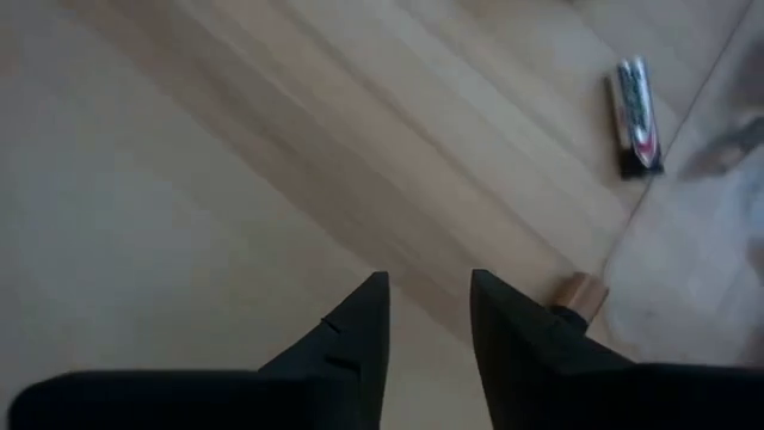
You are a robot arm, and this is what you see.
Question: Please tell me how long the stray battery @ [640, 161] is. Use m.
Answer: It comes to about 0.051 m.

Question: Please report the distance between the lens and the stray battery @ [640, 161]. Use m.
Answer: Depth: 0.163 m.

